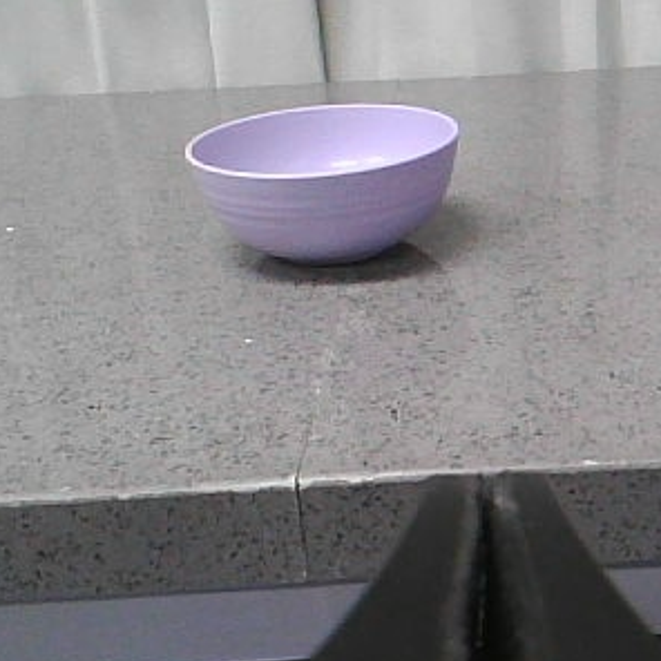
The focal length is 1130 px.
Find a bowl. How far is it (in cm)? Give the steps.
Position in the image: (307, 181)
Edge pixels: (197, 183), (447, 183)
Size in the image = 447 − 197 = 250 px
True size ≈ 11.5 cm
Depth = focal length × true size ÷ size in the image = 1130 × 11.5 ÷ 250 = 52.0 cm
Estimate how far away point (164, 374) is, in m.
0.445
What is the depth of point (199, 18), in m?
0.951
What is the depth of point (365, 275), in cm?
53.1
